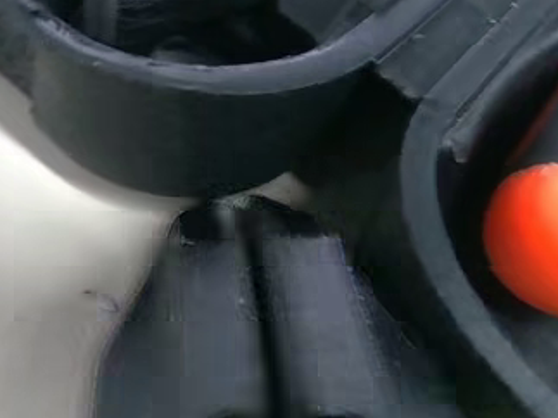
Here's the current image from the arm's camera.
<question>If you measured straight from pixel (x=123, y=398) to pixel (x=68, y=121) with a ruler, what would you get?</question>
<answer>~1.3 inches.</answer>
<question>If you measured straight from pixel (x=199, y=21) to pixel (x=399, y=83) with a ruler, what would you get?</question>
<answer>~1.1 inches.</answer>
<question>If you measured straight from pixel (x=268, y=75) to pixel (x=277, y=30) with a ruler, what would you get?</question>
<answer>~0.9 inches.</answer>
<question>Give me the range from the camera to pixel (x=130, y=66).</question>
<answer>~2.8 inches.</answer>
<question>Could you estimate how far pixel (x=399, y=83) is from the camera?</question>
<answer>~3.2 inches.</answer>
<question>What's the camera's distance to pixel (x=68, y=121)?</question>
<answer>~3.1 inches.</answer>
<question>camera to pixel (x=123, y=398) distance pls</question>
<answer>~2.5 inches.</answer>
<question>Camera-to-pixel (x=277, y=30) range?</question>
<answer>~3.8 inches.</answer>
